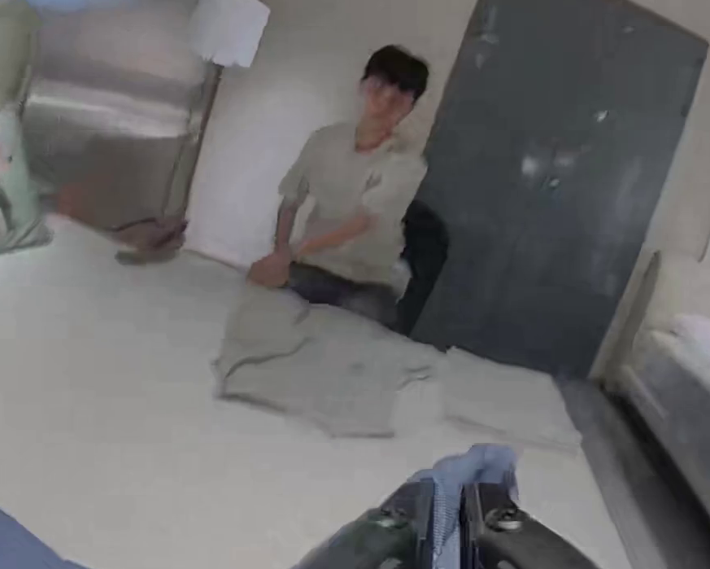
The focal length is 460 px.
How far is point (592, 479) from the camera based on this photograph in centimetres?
73.9

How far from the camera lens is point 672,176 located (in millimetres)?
2244

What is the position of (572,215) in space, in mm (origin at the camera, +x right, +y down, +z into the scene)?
(1245, -409, 2441)

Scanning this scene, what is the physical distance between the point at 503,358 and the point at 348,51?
206.5 cm

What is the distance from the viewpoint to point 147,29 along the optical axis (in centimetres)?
189.7

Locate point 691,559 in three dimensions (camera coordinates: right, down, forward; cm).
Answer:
(114.6, 101.3, 114.8)

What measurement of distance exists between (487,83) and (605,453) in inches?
80.67

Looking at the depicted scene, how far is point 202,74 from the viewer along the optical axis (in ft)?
8.107

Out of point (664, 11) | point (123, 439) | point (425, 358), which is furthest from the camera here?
point (664, 11)

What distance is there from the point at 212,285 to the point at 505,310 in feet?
6.380

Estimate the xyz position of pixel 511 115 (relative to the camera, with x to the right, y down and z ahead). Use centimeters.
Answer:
(84.5, -96.2, 238.0)

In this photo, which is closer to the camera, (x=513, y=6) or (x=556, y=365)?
(x=513, y=6)

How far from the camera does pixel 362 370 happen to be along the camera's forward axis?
0.963 m

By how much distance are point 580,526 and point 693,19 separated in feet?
9.664

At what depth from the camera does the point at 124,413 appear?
635 mm

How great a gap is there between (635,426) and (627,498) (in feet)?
2.443

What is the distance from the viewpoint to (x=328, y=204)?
1409mm

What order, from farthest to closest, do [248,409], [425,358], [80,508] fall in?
[425,358]
[248,409]
[80,508]

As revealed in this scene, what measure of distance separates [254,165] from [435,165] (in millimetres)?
1070

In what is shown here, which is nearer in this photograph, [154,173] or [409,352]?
[409,352]

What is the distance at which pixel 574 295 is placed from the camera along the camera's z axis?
255.2cm

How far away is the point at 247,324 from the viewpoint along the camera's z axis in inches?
40.36

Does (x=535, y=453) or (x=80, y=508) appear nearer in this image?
(x=80, y=508)
